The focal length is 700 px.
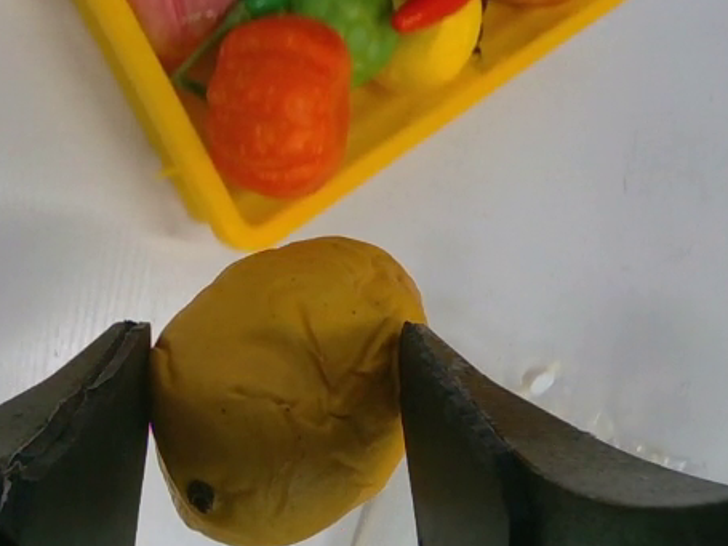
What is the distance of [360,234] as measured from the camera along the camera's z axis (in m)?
0.431

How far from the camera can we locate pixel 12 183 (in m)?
0.305

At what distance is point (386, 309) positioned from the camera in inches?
5.48

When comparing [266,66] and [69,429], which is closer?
[69,429]

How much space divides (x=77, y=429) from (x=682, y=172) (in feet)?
2.170

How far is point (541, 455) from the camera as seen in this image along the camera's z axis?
81 millimetres

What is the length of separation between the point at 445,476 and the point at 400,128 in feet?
0.941

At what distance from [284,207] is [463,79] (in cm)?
16.2

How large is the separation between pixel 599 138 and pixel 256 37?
0.377m

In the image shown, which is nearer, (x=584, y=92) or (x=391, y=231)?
(x=391, y=231)

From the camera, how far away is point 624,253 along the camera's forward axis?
1.955 ft

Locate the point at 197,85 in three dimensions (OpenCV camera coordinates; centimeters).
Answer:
(-7.8, -8.5, 30.7)

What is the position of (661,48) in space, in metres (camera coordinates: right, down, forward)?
(0.259, -0.198, 0.640)

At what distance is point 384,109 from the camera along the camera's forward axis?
41.2cm

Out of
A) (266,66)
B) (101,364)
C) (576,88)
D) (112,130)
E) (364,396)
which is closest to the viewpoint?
(101,364)

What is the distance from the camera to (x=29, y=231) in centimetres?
30.9

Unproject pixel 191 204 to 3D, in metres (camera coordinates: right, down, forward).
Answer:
(-0.093, -0.035, 0.353)

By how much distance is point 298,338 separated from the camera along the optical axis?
0.422ft

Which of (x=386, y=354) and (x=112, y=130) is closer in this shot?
(x=386, y=354)

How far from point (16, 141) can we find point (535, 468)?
30.6cm

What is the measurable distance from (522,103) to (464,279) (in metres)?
0.144

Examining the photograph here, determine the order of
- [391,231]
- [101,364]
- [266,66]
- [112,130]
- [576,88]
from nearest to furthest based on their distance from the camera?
[101,364], [266,66], [112,130], [391,231], [576,88]

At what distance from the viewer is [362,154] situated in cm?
35.6
